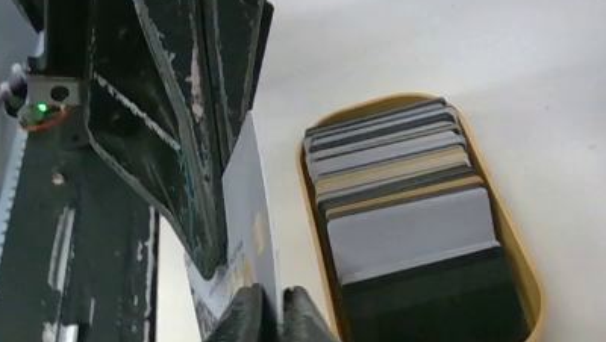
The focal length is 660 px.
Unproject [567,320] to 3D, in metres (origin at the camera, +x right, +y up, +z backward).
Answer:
(0.136, -0.077, -0.336)

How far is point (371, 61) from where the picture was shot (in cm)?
50.8

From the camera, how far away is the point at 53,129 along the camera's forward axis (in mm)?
536

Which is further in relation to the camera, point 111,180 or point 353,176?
point 111,180

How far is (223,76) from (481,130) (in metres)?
0.29

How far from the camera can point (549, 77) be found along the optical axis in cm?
45.4

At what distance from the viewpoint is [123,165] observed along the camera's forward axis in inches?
8.25

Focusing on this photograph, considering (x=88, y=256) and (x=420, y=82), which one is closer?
(x=88, y=256)

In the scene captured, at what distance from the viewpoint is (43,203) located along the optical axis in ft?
1.58

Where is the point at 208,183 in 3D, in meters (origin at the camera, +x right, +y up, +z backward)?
(-0.026, -0.004, -0.176)

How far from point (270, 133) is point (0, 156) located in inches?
9.08

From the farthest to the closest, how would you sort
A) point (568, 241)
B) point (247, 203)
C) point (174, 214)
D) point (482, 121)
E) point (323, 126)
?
point (482, 121), point (323, 126), point (568, 241), point (174, 214), point (247, 203)

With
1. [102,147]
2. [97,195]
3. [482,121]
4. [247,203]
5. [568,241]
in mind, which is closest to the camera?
[247,203]

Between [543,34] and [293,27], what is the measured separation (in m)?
0.20

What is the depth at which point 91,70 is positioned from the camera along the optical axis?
20.8 centimetres

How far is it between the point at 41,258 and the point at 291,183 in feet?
0.59

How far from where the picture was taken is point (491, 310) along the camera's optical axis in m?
0.32

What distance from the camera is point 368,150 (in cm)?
38.2

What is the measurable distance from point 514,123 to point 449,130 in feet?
0.26

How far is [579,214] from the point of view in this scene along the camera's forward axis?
0.38m

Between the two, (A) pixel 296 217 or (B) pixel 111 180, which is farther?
(B) pixel 111 180

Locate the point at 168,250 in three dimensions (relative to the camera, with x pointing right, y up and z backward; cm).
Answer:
(-8.9, -5.3, -42.8)

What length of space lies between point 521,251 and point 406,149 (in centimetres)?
8.9
